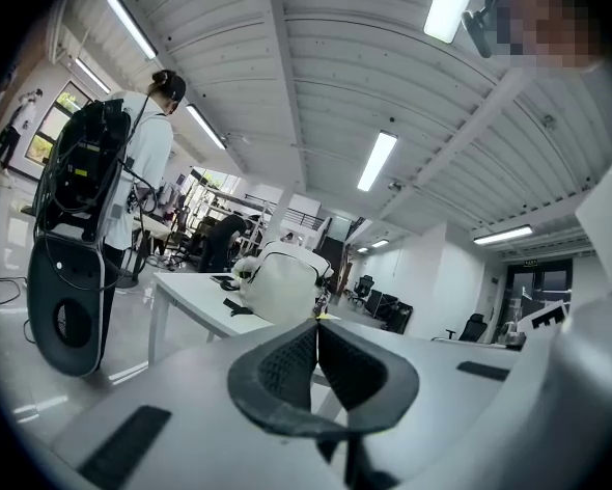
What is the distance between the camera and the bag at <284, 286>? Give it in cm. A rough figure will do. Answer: 59 cm.
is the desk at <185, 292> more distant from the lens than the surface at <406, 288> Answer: No.
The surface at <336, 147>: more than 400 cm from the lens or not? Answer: No.
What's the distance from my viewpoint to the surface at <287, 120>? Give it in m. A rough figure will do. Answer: 1.83 m.
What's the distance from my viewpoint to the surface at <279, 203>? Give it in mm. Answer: 3855 mm.
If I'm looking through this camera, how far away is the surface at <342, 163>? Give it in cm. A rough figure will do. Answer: 259 cm.
